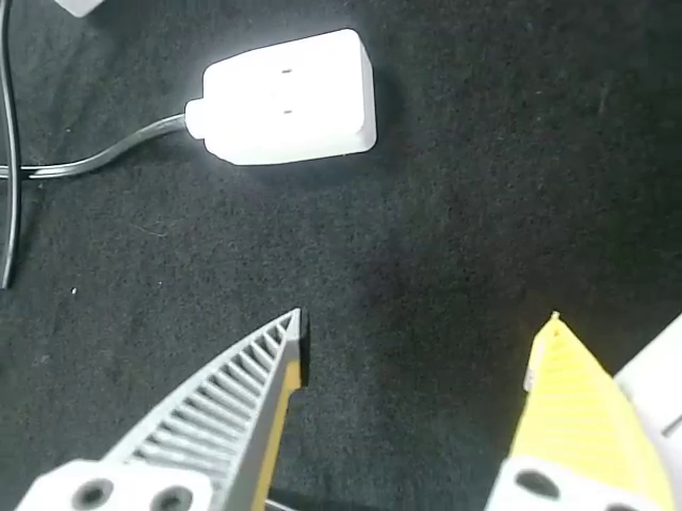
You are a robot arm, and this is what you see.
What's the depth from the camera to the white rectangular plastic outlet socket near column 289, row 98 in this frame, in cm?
11.7 cm, roughly.
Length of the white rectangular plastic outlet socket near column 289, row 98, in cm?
My estimate is 5.1 cm.
